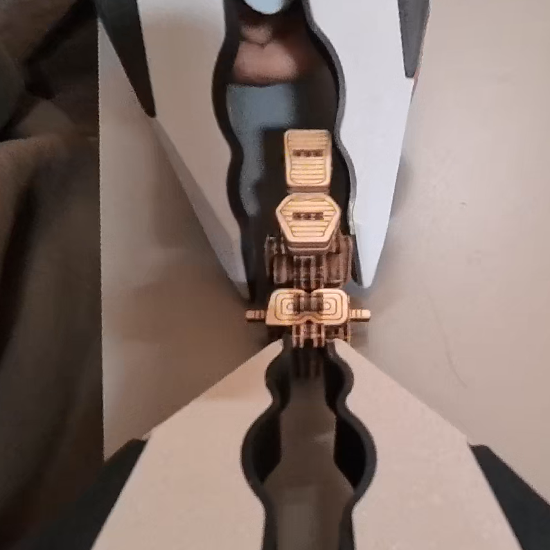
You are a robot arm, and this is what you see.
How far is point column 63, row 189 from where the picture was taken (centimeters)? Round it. 25 centimeters
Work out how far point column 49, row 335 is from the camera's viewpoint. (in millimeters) 210 millimeters
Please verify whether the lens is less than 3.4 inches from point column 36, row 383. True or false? false
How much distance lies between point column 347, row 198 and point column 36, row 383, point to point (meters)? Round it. 0.13 meters
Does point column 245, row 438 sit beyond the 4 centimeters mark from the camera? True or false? true
